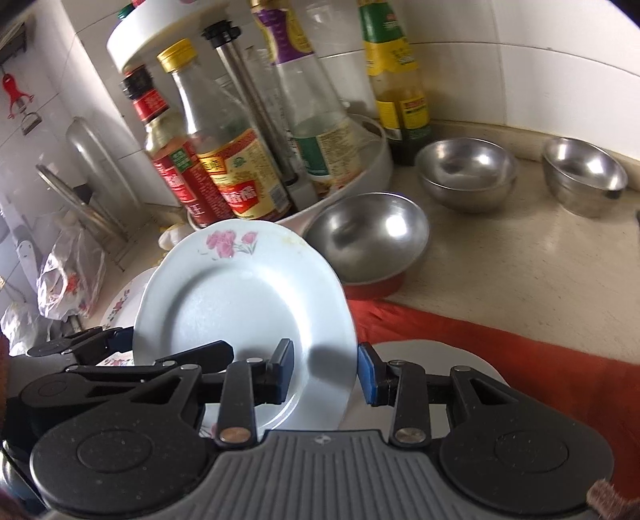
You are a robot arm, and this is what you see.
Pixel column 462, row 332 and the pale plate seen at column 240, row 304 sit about 17.0 cm from each other.
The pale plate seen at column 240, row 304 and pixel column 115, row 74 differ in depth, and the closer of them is the pale plate seen at column 240, row 304.
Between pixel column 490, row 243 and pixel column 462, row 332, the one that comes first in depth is pixel column 462, row 332.
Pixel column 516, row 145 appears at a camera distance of 32.3 cm.
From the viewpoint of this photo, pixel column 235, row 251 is 17.4 cm away.
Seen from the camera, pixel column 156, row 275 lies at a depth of 18.3 cm.
